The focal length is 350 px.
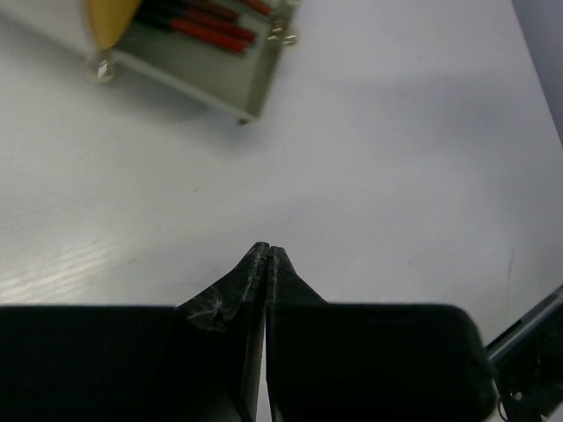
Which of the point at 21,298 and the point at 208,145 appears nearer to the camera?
the point at 21,298

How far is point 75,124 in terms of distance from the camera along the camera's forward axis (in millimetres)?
262

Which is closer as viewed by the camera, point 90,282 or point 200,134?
point 90,282

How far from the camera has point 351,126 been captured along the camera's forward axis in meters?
0.38

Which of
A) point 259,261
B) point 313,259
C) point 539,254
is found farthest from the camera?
point 539,254

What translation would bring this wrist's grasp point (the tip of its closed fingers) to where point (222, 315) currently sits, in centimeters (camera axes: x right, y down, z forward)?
(-0.7, 0.5, -7.5)

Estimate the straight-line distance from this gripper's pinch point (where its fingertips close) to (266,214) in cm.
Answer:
17.2

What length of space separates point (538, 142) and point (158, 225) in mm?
587

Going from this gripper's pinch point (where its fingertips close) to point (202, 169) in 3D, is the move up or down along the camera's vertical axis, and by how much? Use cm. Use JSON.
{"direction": "up", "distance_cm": 5.6}

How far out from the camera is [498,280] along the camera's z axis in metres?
0.45

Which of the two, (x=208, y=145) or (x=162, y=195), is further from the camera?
(x=208, y=145)

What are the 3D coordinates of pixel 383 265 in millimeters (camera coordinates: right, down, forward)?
(110, 56, 371)

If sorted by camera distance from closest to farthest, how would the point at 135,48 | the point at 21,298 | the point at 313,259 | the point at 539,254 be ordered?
1. the point at 21,298
2. the point at 135,48
3. the point at 313,259
4. the point at 539,254

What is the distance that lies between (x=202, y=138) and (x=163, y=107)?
0.135 feet

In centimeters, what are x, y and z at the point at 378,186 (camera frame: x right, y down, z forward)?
(10.8, -3.1, 38.5)

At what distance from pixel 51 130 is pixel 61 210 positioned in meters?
0.06

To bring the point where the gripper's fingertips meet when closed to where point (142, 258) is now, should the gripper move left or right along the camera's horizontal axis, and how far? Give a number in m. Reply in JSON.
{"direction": "left", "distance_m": 0.102}

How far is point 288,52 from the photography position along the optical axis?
0.36 metres

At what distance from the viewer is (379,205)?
0.38 m

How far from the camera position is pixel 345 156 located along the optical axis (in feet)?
1.21

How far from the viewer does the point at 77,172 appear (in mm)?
258

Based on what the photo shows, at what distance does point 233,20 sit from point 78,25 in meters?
0.15

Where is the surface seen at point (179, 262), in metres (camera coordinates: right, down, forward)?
(-0.083, 0.039, 0.280)

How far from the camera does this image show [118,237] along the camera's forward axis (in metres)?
0.26

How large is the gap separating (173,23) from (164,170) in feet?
0.39

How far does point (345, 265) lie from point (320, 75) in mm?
205

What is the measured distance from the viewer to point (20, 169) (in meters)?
0.24
